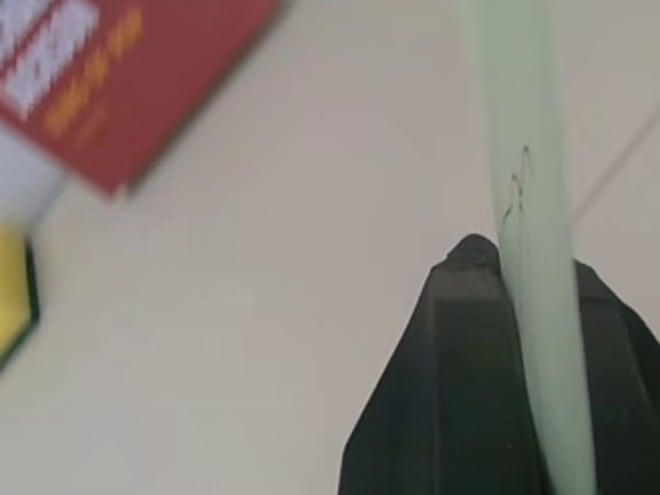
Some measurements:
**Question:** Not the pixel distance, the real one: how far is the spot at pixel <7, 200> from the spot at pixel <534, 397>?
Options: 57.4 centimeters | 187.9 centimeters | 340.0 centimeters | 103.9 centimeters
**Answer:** 57.4 centimeters

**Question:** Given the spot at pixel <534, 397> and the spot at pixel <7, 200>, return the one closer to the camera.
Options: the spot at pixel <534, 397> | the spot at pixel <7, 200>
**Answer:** the spot at pixel <534, 397>

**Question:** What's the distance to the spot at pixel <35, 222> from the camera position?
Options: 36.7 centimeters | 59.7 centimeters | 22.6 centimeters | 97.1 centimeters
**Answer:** 59.7 centimeters

